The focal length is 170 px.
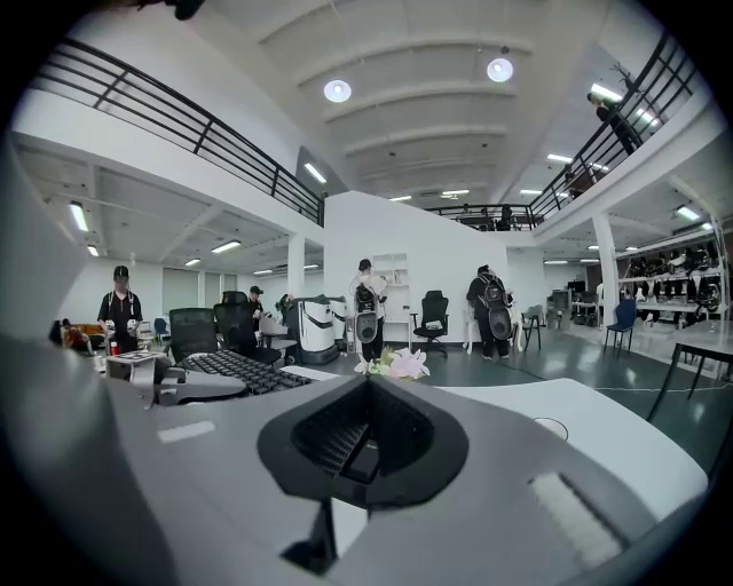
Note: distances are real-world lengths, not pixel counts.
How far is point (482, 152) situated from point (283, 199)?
5630 millimetres

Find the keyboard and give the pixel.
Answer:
[247, 370]

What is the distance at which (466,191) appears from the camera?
5365 mm

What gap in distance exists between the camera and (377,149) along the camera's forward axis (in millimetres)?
4386

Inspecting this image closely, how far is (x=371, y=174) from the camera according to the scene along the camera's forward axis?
17.970 ft

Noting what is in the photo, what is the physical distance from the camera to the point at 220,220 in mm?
2331

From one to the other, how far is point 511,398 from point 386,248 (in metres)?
3.116

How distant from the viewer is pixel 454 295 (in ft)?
9.494

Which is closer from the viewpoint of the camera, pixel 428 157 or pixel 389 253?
pixel 389 253

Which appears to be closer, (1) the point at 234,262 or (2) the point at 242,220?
(2) the point at 242,220

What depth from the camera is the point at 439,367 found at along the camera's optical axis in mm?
2100

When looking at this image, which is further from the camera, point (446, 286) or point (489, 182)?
point (489, 182)

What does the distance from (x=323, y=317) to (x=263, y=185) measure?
8.127 ft

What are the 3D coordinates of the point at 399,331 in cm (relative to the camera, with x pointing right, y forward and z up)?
(55.2, 315.2, -74.9)

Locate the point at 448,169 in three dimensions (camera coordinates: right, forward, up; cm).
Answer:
(262.9, 478.6, 405.7)

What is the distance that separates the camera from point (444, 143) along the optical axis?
384.3 cm

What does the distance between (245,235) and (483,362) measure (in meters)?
4.926

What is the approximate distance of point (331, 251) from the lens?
3.641 metres
